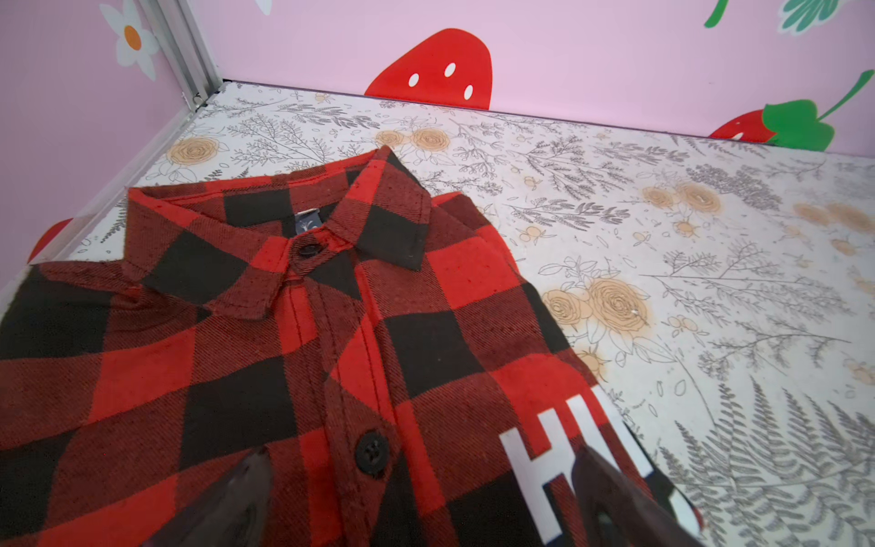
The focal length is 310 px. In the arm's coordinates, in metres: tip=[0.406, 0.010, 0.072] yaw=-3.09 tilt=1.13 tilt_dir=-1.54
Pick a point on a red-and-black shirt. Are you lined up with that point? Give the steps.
Red-and-black shirt: pixel (213, 378)
Where the gripper would land if lowered straight down: (419, 480)
Offset right in the image ~ -0.099 m
Offset up in the image ~ 0.040 m
Image right, in the arm's axes = (cos(yaw), sin(yaw)) = (cos(-3.09), sin(-3.09)) = (-0.999, -0.052)
Image up, in the arm's axes = (-sin(yaw), cos(yaw)) = (0.052, -0.999)
Move = offset right * image right + offset up * image up = -0.099 * (-0.999, -0.052) + 0.040 * (0.052, -0.999) = (0.101, -0.035) m
Goal = tip + move = (0.406, 0.010) + (0.101, -0.035) = (0.507, -0.025) m
Length of the move = sqrt(0.101**2 + (-0.035)**2) = 0.107 m
Lined up (within 0.02 m)? 0.107 >= 0.02, so no
